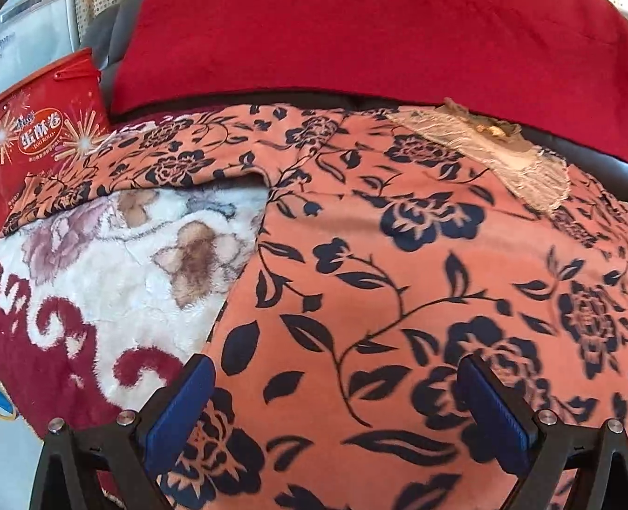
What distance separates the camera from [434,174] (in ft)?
0.616

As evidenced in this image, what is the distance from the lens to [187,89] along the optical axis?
0.423 m

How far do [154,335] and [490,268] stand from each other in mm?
181

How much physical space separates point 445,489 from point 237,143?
27.6 cm

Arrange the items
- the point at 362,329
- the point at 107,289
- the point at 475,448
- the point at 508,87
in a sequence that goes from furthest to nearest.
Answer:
the point at 508,87
the point at 107,289
the point at 362,329
the point at 475,448

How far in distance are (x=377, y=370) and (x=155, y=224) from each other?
18.1cm

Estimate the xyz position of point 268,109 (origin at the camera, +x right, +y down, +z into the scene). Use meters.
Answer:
(-0.054, -0.168, 0.299)

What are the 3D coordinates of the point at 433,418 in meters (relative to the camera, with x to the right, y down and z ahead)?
(0.045, 0.062, 0.090)

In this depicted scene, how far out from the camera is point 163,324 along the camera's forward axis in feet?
0.453

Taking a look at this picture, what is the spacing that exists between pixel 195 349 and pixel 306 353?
5.6cm

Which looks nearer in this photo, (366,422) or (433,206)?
(366,422)

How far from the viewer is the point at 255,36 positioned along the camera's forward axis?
38.2 cm

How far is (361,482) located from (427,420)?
3.4 centimetres

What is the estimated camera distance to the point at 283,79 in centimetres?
40.4

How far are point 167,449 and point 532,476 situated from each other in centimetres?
9.5

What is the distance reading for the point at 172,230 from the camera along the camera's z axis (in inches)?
7.46

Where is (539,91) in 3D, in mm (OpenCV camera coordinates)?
(378, -293, 316)

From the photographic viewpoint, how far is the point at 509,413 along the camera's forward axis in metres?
0.059

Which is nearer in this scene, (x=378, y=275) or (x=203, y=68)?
(x=378, y=275)

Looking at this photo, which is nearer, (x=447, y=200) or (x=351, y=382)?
(x=351, y=382)

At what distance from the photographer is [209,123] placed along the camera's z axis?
0.274 meters

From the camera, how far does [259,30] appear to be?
1.233ft

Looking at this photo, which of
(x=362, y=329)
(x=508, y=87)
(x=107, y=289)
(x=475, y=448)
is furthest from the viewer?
(x=508, y=87)
